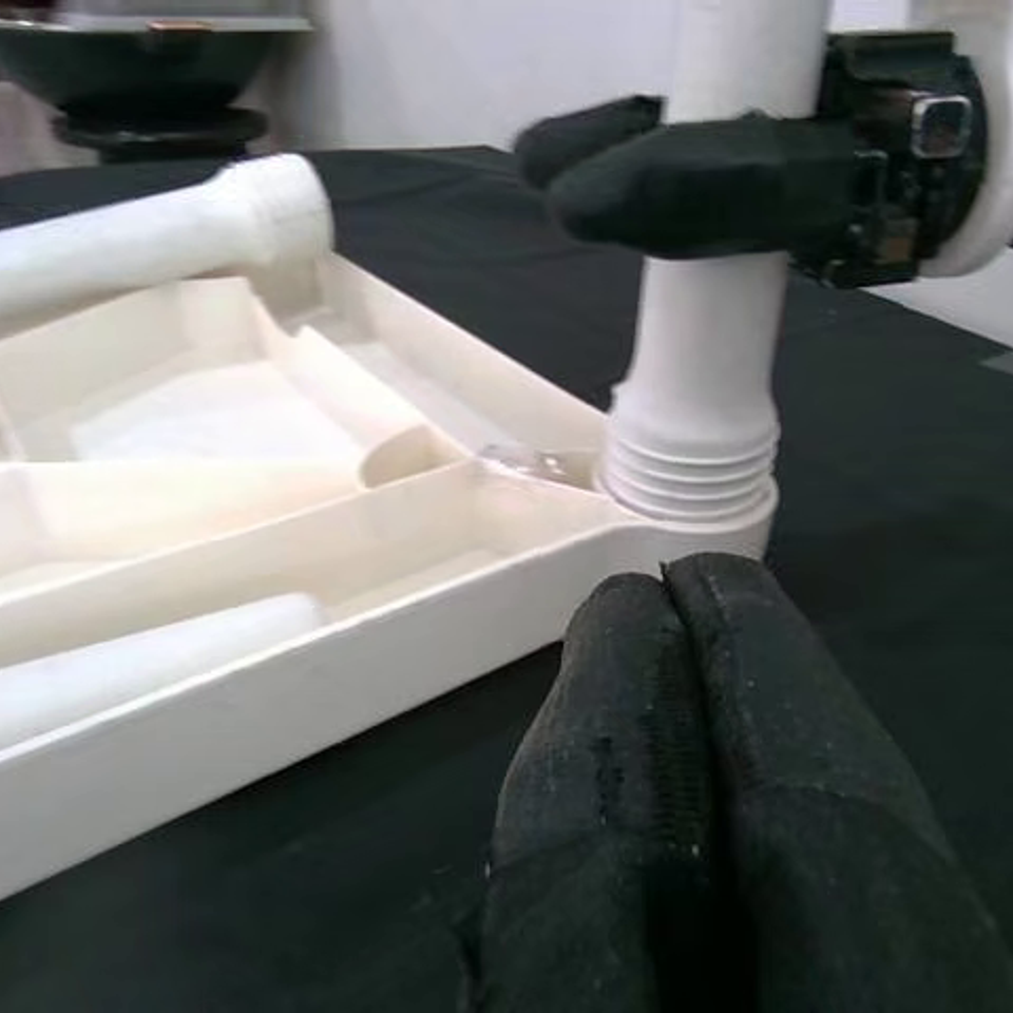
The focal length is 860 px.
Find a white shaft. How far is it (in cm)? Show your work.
Position in the image: (262, 212)
Endpoints: (112, 204), (134, 288)
Apparent span = sqrt((134 - 112)^2 + (288 - 204)^2) = 87 px
Actual span: about 3.5 cm
Distance from the camera = focal length * actual span / apparent span = 860 * 3.5 / 87 = 34.6 cm
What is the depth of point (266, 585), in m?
0.211
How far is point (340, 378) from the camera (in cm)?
30.2
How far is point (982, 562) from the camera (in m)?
0.288
